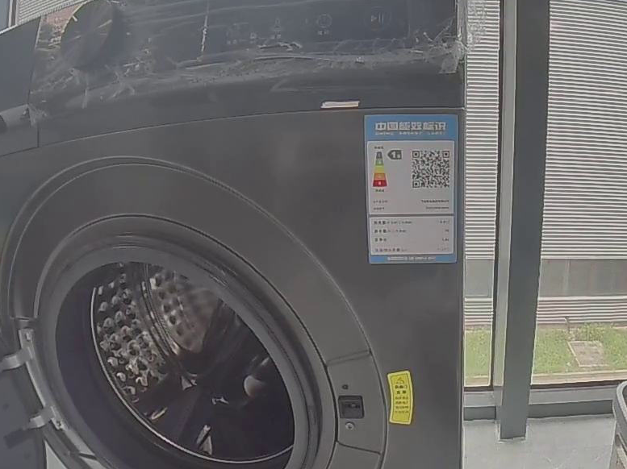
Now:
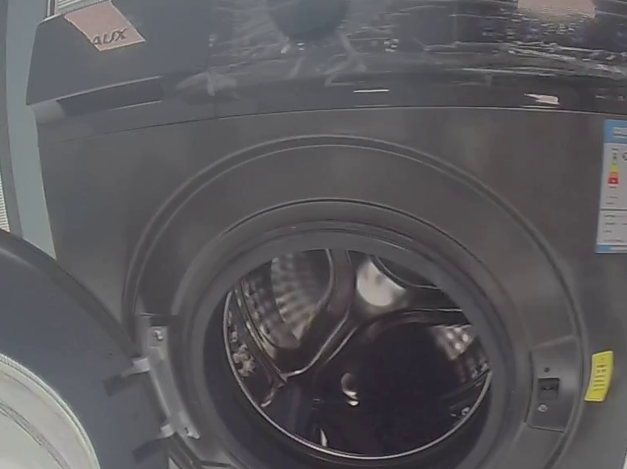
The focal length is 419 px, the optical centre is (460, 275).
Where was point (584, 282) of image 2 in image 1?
[365, 295]
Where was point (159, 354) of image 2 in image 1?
[29, 353]
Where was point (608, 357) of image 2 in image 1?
[405, 377]
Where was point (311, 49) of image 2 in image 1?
[93, 79]
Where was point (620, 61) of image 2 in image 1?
[373, 48]
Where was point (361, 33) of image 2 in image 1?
[128, 58]
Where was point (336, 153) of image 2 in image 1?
[124, 172]
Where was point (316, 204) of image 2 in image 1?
[117, 219]
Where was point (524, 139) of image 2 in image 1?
[278, 145]
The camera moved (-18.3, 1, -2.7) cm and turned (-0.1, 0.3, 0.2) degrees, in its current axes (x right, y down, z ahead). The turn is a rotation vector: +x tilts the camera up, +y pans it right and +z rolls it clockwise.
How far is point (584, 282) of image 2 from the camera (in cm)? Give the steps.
Same point in image 1: (365, 295)
Lens distortion: small
Corrected for the turn = (365, 295) rotated by (0.1, -0.3, -0.2) degrees = (363, 295)
Disparity in x = 363 − 584 = -221 px
Pixels from centre = 363 − 460 = -97 px
Depth = (focal length × move right − pixels from centre × move ahead) ÷ disparity = (419 × (-18.3) − (-97) × (-2.7)) ÷ (-221) = (-7667.7 − 261.9) ÷ (-221) = -7929.6 ÷ (-221) = 35.9 cm
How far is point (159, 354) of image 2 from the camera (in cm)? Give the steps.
Same point in image 1: (29, 353)
Lens distortion: too large to triangulate
Depth by eye ≈ 35.6 cm
